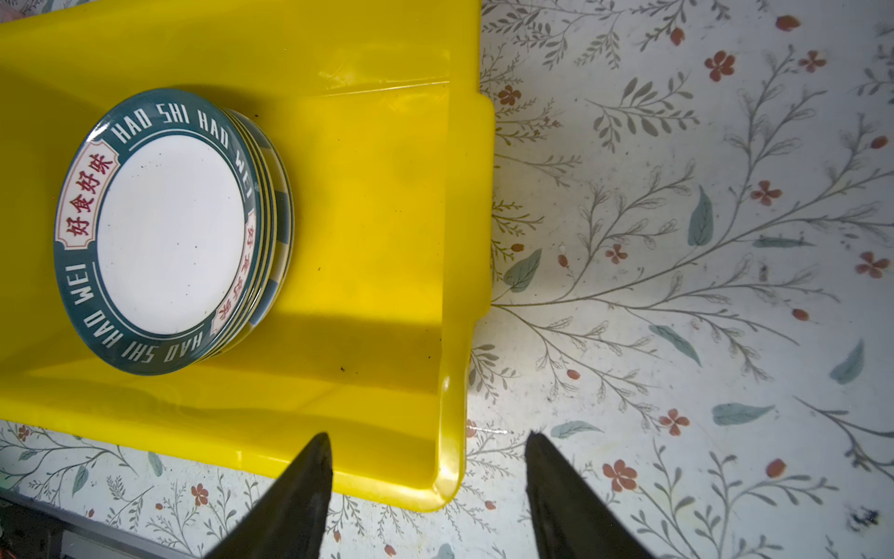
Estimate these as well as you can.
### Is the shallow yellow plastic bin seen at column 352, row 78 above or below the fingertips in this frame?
above

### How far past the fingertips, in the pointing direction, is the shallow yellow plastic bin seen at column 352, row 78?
approximately 0.206 m

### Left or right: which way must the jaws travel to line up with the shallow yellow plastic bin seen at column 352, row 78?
left

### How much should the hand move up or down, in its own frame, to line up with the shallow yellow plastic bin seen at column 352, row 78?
0.103 m up

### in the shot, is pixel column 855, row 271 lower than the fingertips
no

